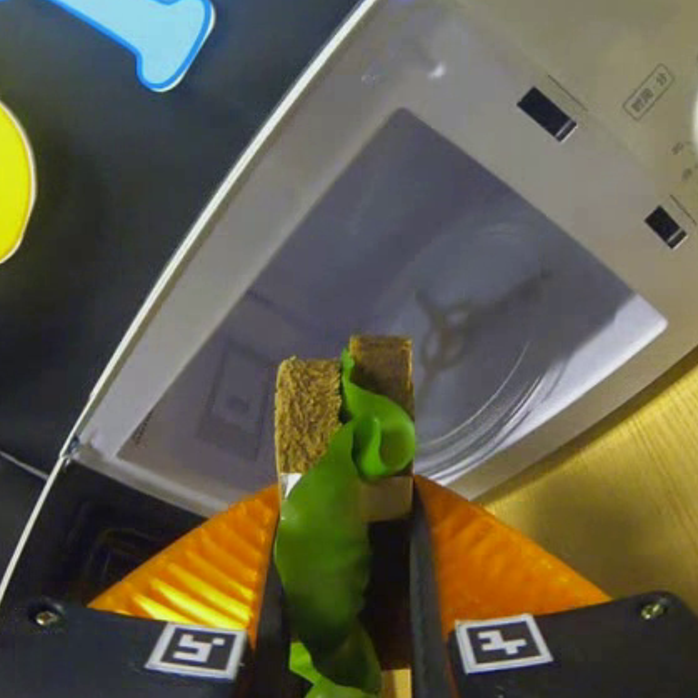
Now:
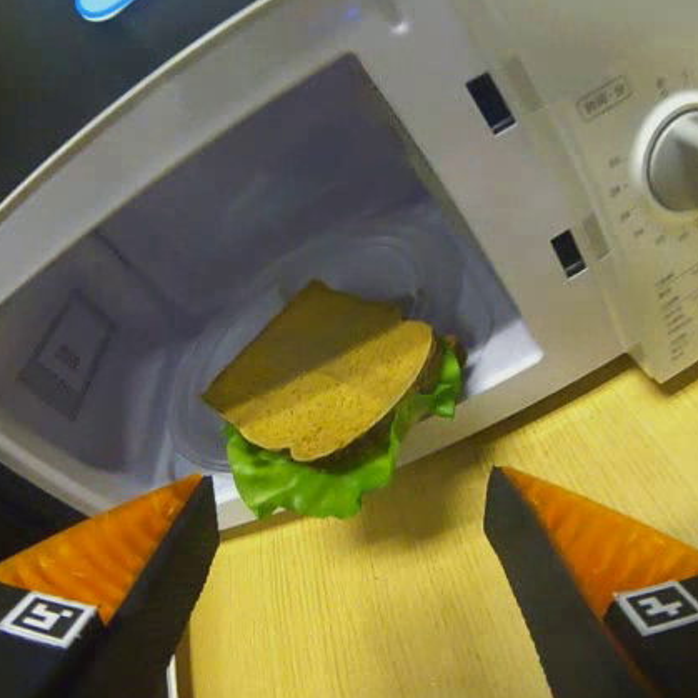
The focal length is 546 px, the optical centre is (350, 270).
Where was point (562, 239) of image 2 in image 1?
[655, 215]
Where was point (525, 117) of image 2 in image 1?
[583, 118]
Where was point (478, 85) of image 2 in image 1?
[529, 101]
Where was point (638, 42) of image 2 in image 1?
[664, 25]
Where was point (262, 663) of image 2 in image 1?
hidden
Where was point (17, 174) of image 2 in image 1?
[146, 241]
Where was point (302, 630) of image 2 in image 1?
hidden
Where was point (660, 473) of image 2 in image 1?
out of view
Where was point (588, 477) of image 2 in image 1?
out of view
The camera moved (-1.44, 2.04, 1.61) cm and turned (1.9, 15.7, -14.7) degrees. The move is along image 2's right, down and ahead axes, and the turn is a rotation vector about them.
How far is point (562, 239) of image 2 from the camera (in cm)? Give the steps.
Match in image 1: (655, 215)
Lens distortion: too large to triangulate
Depth by eye ≈ 19.3 cm
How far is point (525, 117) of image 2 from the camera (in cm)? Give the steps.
Match in image 1: (583, 118)
Lens distortion: too large to triangulate
Depth by eye ≈ 15.8 cm
